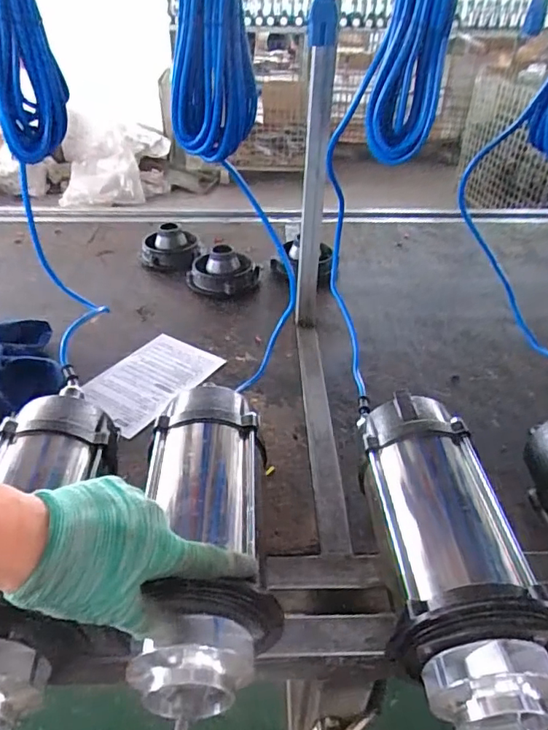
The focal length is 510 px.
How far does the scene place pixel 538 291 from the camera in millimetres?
979

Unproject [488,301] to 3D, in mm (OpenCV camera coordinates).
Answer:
(417, -123, 1000)

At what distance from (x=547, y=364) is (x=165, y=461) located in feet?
2.065

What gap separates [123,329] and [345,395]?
1.415ft

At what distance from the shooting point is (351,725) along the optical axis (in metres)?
0.549

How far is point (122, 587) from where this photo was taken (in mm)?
328

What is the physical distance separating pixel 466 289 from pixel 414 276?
0.359 feet

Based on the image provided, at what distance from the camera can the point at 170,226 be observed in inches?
44.26

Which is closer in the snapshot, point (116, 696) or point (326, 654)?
point (326, 654)

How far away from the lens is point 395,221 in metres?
1.317

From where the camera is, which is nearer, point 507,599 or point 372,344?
point 507,599

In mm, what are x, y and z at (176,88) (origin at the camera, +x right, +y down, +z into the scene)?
(-108, -306, 569)

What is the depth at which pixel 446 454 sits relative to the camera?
493 mm

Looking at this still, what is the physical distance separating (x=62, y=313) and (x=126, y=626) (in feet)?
2.363

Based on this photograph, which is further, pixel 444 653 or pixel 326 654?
pixel 326 654

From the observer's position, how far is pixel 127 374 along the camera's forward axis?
0.798 m

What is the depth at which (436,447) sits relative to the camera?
49.8 cm

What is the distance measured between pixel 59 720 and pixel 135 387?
86.9 cm

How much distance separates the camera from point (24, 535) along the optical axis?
0.313 meters

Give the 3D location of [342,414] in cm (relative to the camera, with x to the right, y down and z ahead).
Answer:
(9.8, 7.0, 73.2)

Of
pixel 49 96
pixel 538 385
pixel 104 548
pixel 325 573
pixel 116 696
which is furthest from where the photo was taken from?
pixel 116 696

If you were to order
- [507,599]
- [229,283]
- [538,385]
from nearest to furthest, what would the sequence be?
1. [507,599]
2. [538,385]
3. [229,283]

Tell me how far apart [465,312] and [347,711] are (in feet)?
2.256
